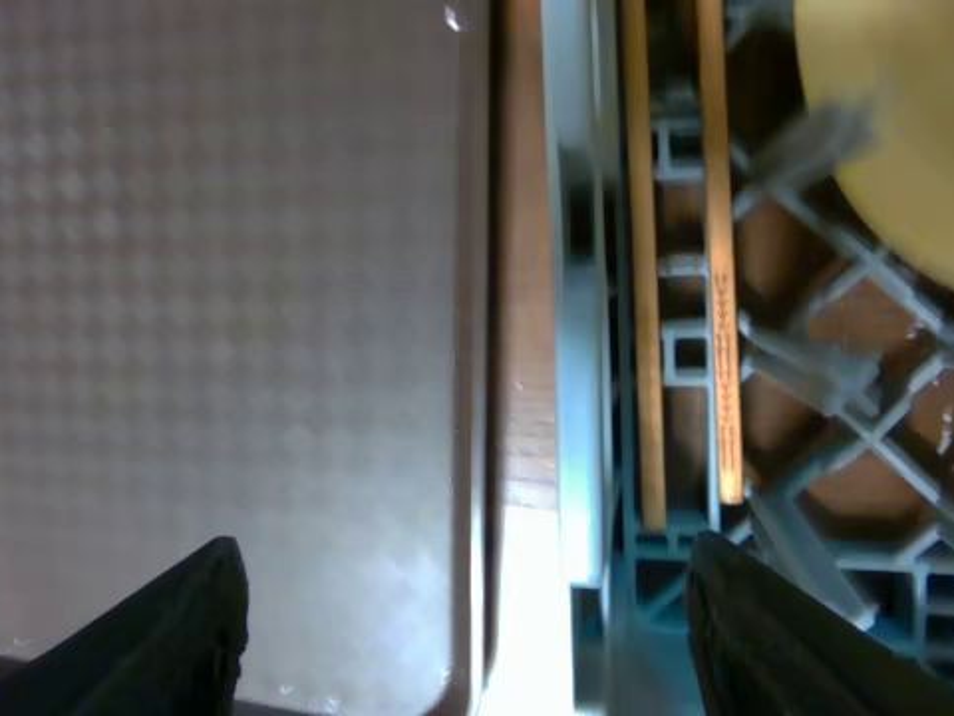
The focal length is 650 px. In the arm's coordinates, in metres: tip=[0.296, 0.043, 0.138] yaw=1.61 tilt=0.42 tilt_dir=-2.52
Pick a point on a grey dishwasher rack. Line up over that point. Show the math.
Grey dishwasher rack: pixel (589, 400)
Where the gripper would land: (548, 425)
Gap right in the picture ≈ 0.017 m
Gap up in the picture ≈ 0.023 m
Picture right, in the arm's axes = (cos(yaw), sin(yaw)) = (cos(1.61), sin(1.61)) = (-0.039, 0.999)
Picture up, in the arm's axes = (-sin(yaw), cos(yaw)) = (-0.999, -0.039)
Move = gap right · picture right + gap up · picture up = 0.017 · (-0.039, 0.999) + 0.023 · (-0.999, -0.039) = (-0.024, 0.016) m
Goal = tip + move = (0.296, 0.043) + (-0.024, 0.016) = (0.272, 0.059) m
Distance to move = √((-0.024)² + 0.016²) = 0.029 m
Already lined up (within 0.02 m)? 0.029 ≥ 0.02, so no
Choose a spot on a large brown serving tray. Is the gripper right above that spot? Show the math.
Large brown serving tray: pixel (163, 299)
Where the gripper would land: (548, 425)
Gap right in the picture ≈ -0.157 m
Gap up in the picture ≈ 0.044 m
Picture right, in the arm's axes = (cos(yaw), sin(yaw)) = (cos(1.61), sin(1.61)) = (-0.039, 0.999)
Picture up, in the arm's axes = (-sin(yaw), cos(yaw)) = (-0.999, -0.039)
Move = gap right · picture right + gap up · picture up = -0.157 · (-0.039, 0.999) + 0.044 · (-0.999, -0.039) = (-0.038, -0.159) m
Goal = tip + move = (0.296, 0.043) + (-0.038, -0.159) = (0.258, -0.116) m
Distance to move = √((-0.038)² + (-0.159)²) = 0.163 m
Lined up (within 0.02 m)? 0.163 ≥ 0.02, so no
